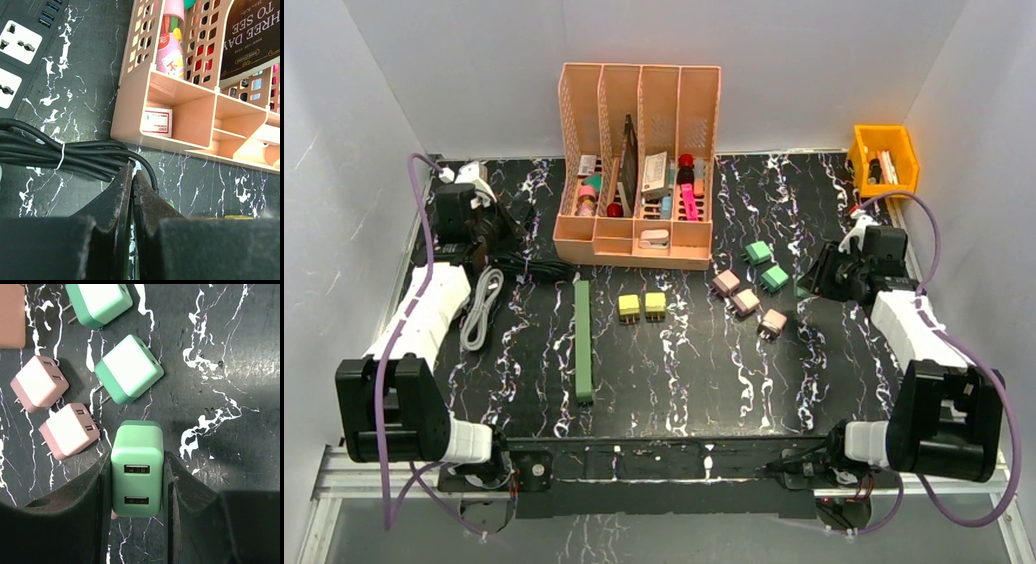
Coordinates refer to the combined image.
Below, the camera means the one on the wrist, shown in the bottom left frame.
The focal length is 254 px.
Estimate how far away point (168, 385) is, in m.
0.22
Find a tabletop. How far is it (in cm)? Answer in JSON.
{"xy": [265, 401], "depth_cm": 19.2}
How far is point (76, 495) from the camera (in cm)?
8.1
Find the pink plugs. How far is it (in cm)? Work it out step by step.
Position in the image: (39, 383)
Opposite edges: (21, 402), (57, 366)
Size in pixels = √((57 - 21)² + (402 - 366)²) = 51 px
Actual size ≈ 5.1 cm
Distance from the camera = focal length × actual size / size in pixels = 254 × 5.1 / 51 = 25.4 cm
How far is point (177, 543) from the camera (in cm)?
9.0
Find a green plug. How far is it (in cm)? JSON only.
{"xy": [136, 448], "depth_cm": 12.6}
